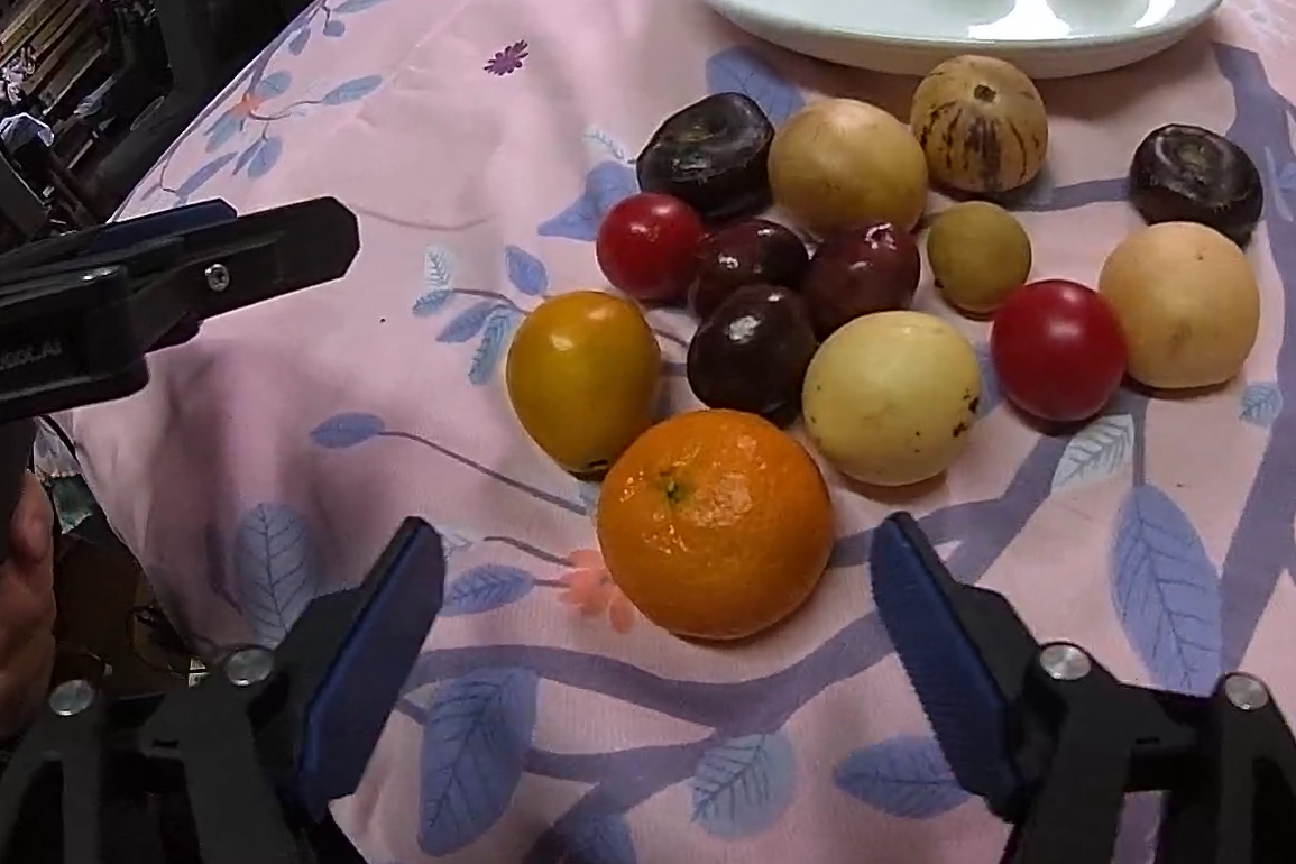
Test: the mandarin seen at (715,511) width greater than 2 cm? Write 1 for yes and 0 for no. 1
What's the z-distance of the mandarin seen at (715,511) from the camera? Approximately 11.8 cm.
